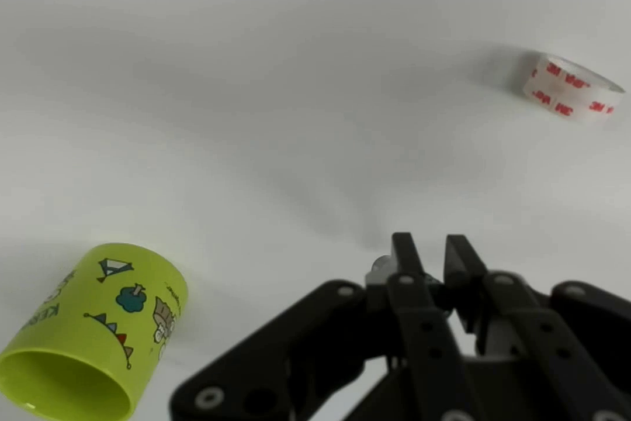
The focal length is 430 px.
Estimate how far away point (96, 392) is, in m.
0.306
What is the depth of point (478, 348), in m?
0.134
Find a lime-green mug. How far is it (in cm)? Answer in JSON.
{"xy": [104, 310], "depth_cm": 26.7}
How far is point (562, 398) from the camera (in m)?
0.075
